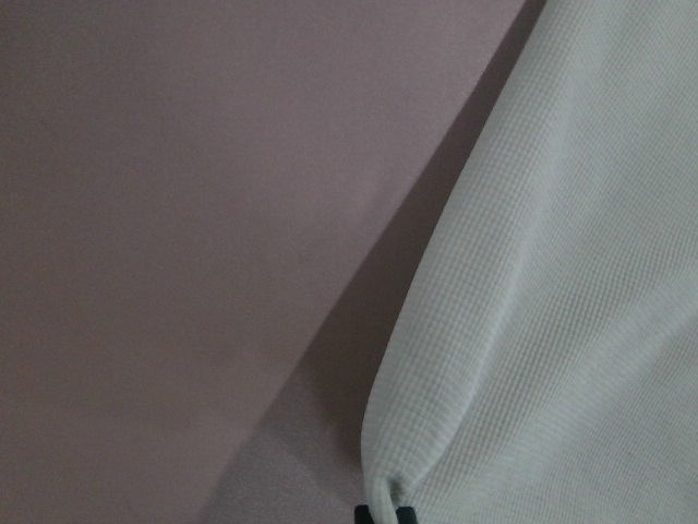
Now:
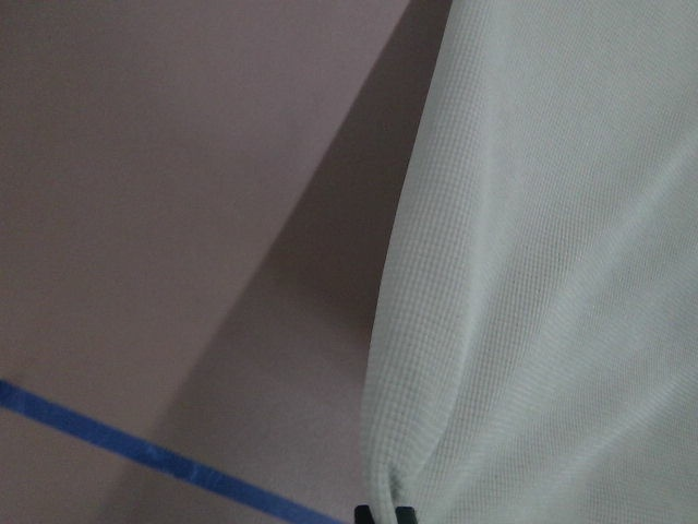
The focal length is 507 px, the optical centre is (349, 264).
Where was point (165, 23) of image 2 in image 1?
[100, 150]
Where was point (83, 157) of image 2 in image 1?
out of view
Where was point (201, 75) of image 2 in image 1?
[145, 215]
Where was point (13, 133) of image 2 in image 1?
out of view
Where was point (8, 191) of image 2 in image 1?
out of view
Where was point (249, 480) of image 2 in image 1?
out of view
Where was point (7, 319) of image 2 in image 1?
out of view
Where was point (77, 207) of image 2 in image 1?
out of view
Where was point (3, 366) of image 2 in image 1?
out of view
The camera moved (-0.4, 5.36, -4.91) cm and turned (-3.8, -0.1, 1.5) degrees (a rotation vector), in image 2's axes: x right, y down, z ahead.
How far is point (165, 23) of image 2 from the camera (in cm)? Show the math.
Same point in image 1: (100, 150)
Lens distortion: small
With the camera's turn undone = (100, 150) rotated by (3.8, 0.1, -1.5) degrees = (94, 121)
Shift in y = 121 − 23 = 98 px
Pixels from centre = 121 − 264 = -143 px
Depth = (focal length × move down − pixels from centre × move ahead) / shift = (507 × 5.36 − (-143) × (-4.91)) / 98 = (2717.52 − 702.13) / 98 = 2015.39 / 98 = 20.6 cm
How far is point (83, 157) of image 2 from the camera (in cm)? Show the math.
Same point in image 1: out of view, so can't triangulate
Depth ≈ 20.2 cm
